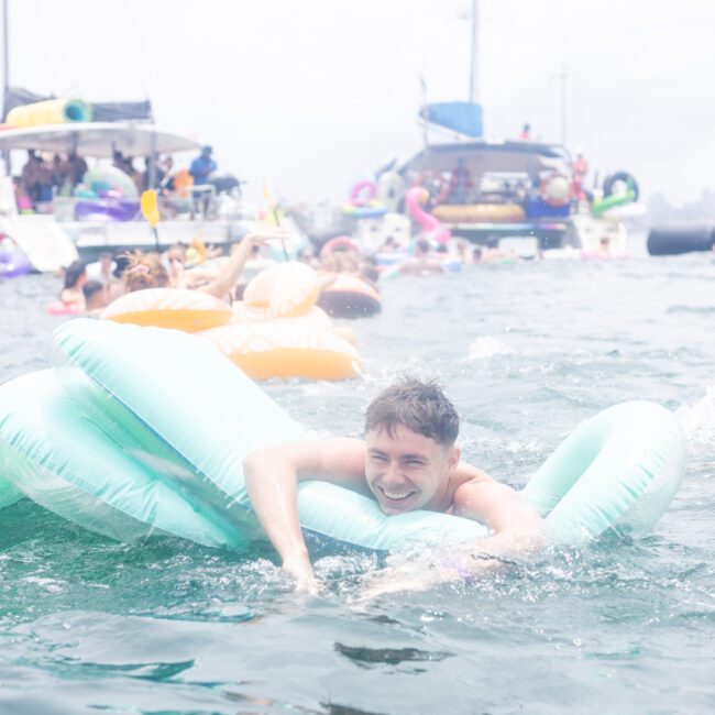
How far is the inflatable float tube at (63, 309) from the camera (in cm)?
1101.6
